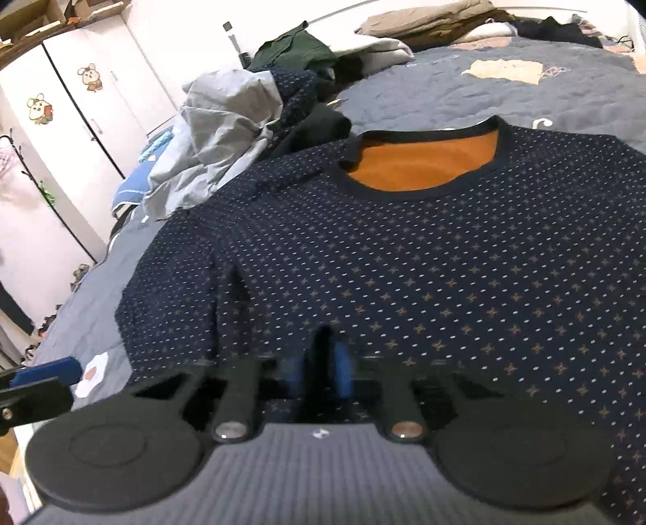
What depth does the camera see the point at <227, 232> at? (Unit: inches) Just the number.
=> 12.0
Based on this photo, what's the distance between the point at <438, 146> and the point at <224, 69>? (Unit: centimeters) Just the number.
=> 35.0
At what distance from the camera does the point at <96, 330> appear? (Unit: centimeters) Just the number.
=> 34.1
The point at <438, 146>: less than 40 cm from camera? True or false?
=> true
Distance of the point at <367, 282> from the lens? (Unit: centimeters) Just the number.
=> 18.6
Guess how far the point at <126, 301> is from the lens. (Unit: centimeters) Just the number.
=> 28.8
